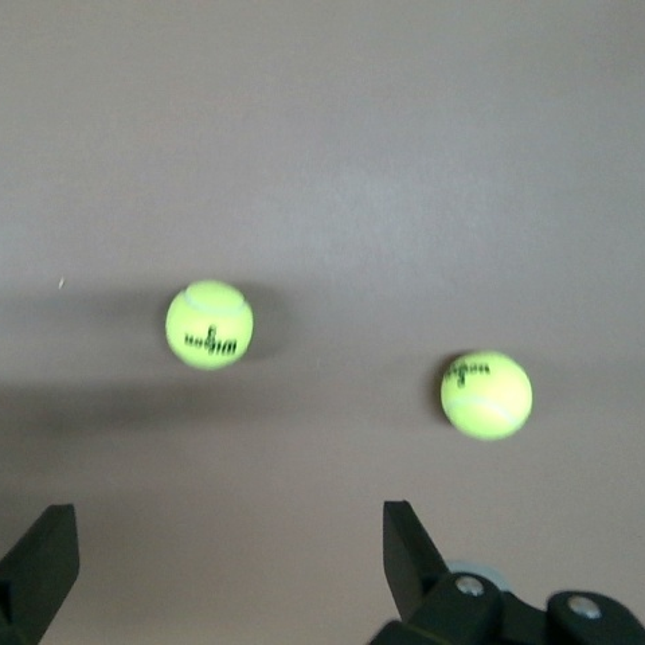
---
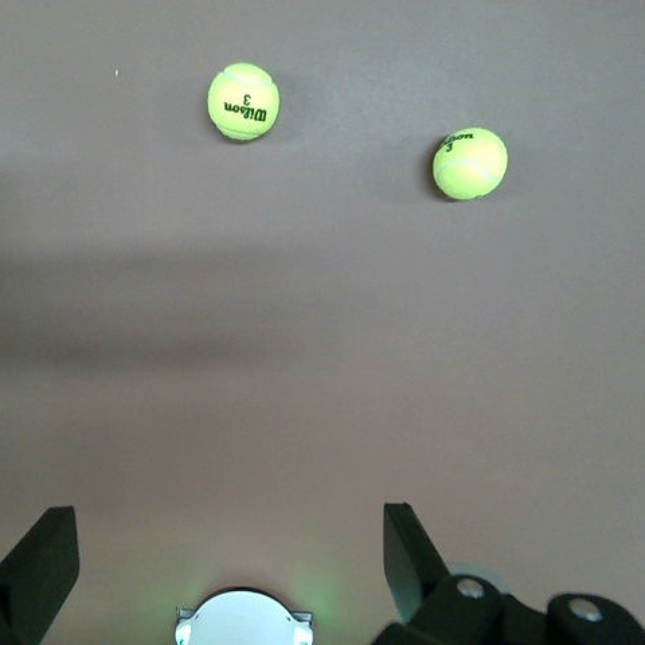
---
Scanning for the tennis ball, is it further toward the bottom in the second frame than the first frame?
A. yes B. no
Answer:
B. no
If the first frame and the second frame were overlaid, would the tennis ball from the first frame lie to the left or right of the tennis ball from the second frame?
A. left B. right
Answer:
A. left
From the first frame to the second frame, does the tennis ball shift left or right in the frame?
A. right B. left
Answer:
A. right
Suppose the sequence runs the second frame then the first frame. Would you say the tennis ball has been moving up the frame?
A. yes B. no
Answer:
B. no
